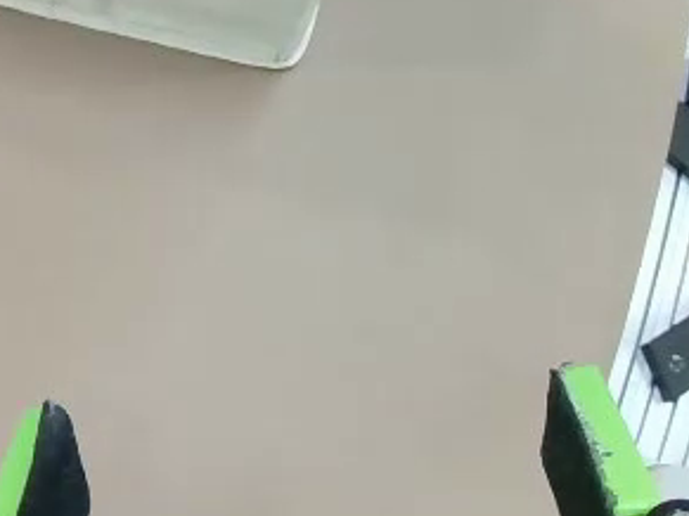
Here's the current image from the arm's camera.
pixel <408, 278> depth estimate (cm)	56.8
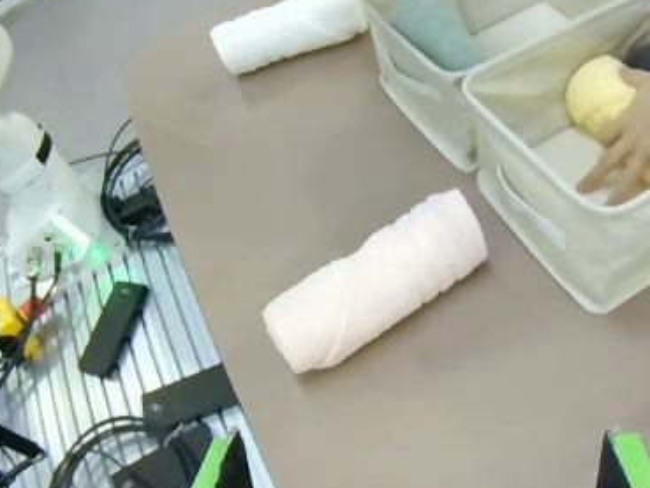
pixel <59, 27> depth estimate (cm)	337.3
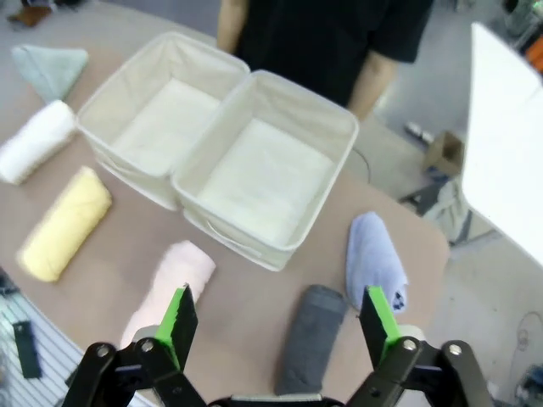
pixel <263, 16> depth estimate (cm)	59.2
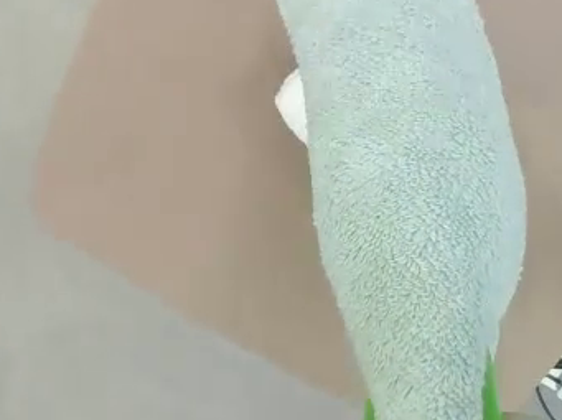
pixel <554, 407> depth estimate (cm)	73.7
